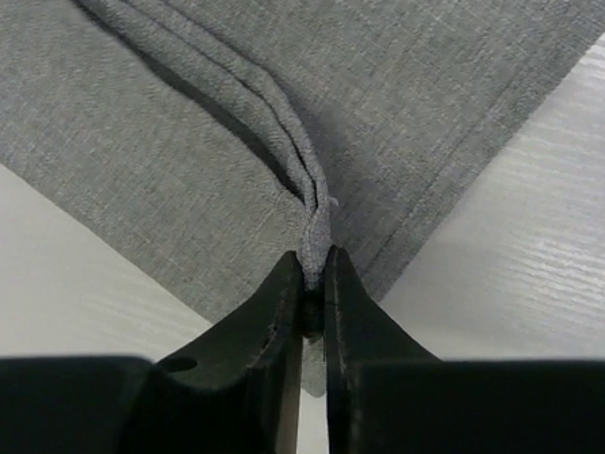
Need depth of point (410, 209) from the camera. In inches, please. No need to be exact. 6 inches
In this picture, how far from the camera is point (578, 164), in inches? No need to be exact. 6 inches
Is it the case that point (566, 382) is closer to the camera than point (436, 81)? yes
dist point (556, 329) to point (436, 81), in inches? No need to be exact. 3 inches
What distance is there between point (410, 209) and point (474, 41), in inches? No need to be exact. 2 inches
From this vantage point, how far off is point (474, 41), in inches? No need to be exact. 5 inches
